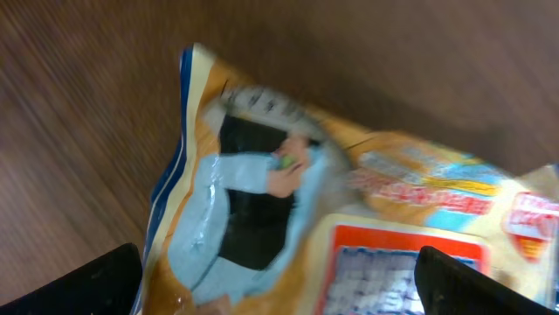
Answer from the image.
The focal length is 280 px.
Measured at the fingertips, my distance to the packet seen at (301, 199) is 2.2 cm.
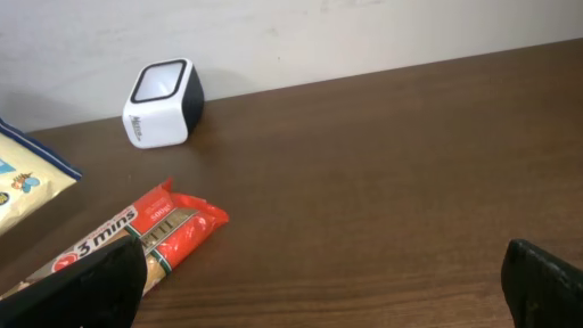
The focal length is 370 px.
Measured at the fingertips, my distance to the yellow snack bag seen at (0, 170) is 39.7 cm.
